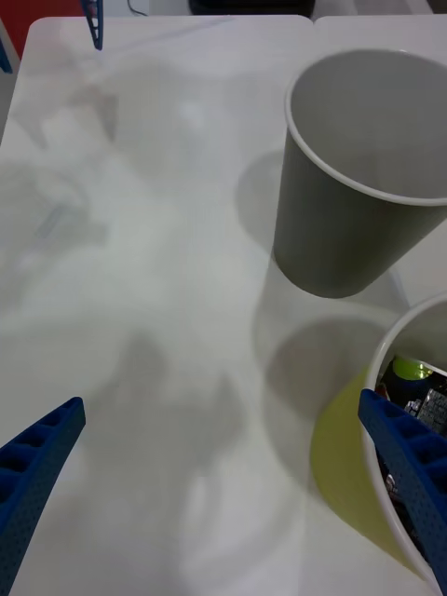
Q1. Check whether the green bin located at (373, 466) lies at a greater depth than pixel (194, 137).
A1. No.

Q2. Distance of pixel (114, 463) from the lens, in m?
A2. 0.40

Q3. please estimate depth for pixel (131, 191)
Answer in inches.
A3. 22

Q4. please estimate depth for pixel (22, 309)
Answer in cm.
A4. 46

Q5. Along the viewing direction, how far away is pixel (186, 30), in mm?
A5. 749

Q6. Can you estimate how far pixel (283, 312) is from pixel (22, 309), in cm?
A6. 34

